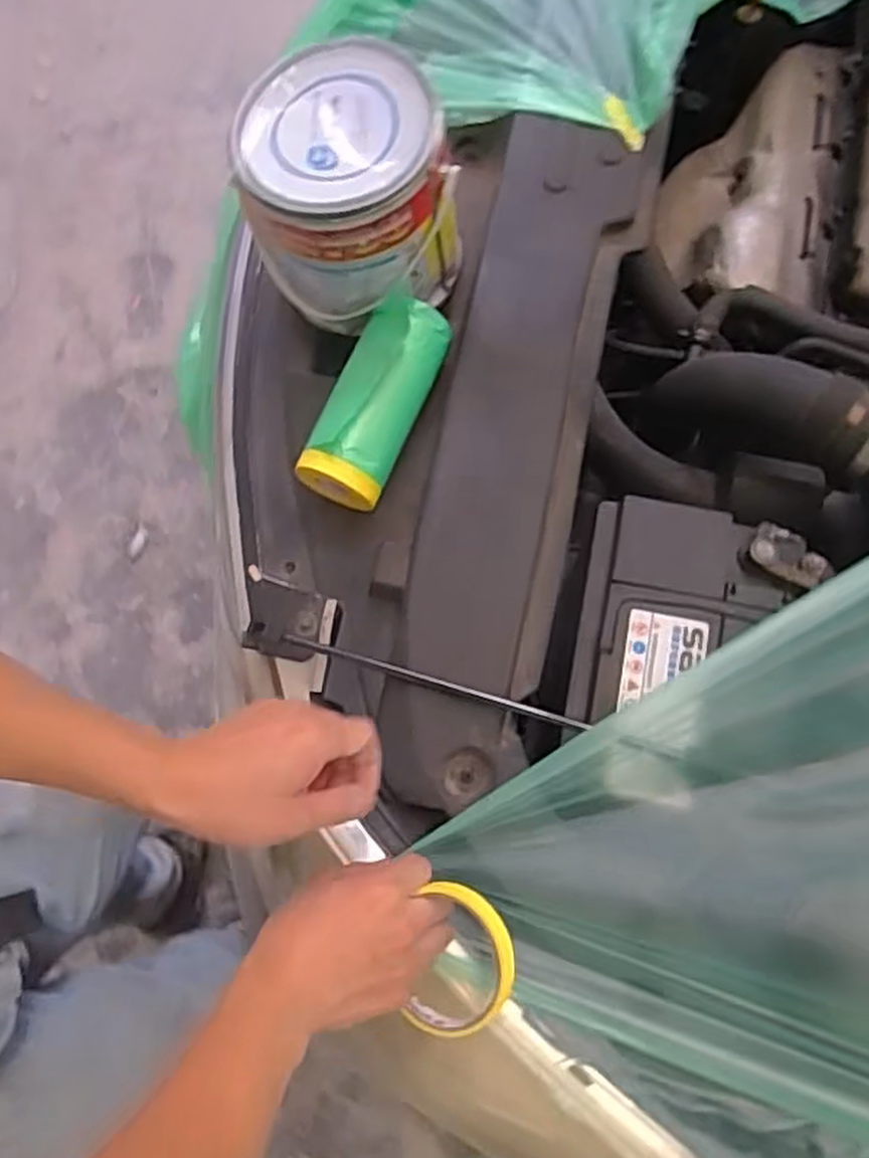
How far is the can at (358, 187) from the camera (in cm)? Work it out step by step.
Edges: (347, 38), (347, 335)
Physical size ≈ 23.3 cm
Apparent size = 335 - 38 = 297 px
Focal length ≈ 800 px
Depth = focal length · physical size / apparent size = 800 · 23.3 / 297 = 62.8 cm
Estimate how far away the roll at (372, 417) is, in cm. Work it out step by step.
Edges: (426, 303), (327, 500)
Physical size ≈ 17.5 cm
Apparent size = √((426 - 327)² + (500 - 303)²) = 220 px
Depth = focal length · physical size / apparent size = 800 · 17.5 / 220 = 63.6 cm
